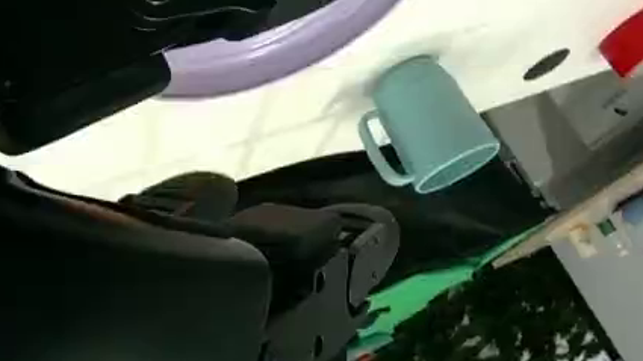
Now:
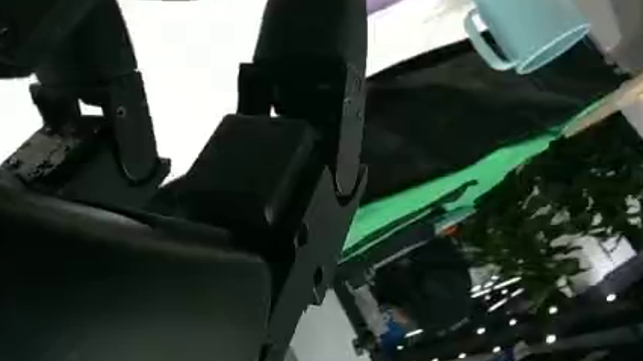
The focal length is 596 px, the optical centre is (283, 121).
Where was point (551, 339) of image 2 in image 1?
out of view
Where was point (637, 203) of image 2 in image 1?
[565, 343]
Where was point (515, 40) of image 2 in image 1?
[413, 152]
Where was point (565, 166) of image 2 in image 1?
[494, 298]
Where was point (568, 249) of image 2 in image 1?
out of view
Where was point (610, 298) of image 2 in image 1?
out of view
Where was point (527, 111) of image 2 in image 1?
[446, 236]
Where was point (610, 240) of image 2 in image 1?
out of view
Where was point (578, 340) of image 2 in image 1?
out of view
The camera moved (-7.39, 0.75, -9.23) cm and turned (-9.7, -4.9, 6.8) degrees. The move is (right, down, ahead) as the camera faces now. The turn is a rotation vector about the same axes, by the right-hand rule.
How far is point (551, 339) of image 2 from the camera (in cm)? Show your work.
Same point in image 1: out of view, so can't triangulate
Depth by eye ≈ 476.5 cm
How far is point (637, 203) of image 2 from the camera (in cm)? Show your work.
Same point in image 1: (565, 343)
Lens distortion: small
Corrected for the turn = (565, 343) rotated by (9.7, 4.9, -6.8) degrees = (635, 204)
Disparity in x = 635 - 637 = -2 px, too small to triangulate
Depth by eye ≈ 364.9 cm
